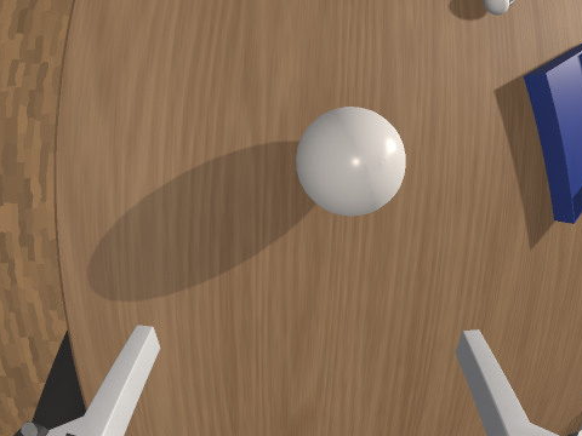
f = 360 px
The surface at (351, 214) is at a depth of 18 cm.
In camera coordinates, the ball @ (351, 161) has a depth of 16 cm.
Measured in 3D, the distance from the tray @ (578, 126) to the bulb @ (497, 5) is 21 cm.
Relative to the camera, the tray @ (578, 126) sits at a depth of 33 cm.
The vector from the ball @ (351, 161) to the surface at (575, 253) has a length of 40 cm.
